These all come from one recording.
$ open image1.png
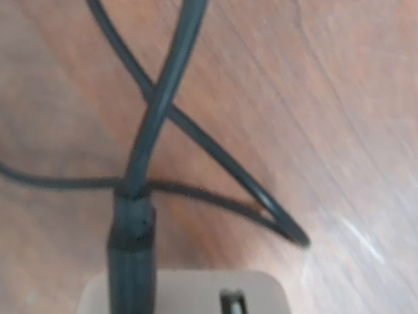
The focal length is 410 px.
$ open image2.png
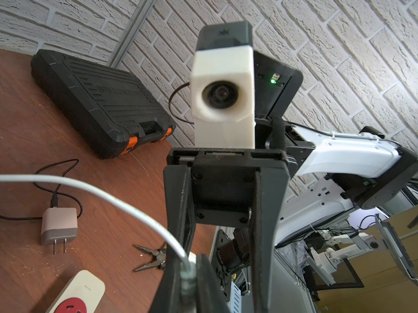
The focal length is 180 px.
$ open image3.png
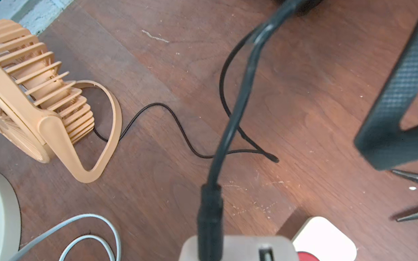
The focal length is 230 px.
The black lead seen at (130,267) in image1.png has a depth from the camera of 65 mm.
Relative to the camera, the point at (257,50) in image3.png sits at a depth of 75 mm.
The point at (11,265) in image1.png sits 138 mm from the camera.
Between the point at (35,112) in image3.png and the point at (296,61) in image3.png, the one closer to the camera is the point at (35,112) in image3.png.
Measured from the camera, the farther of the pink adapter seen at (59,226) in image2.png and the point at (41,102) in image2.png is the point at (41,102) in image2.png.
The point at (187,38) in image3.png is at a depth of 339 mm.
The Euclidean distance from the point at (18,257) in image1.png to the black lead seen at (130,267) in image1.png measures 90 mm.
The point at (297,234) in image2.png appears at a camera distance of 429 mm.
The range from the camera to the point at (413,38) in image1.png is 114 mm.
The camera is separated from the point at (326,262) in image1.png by 131 mm.
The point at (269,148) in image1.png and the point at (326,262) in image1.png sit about 38 mm from each other.
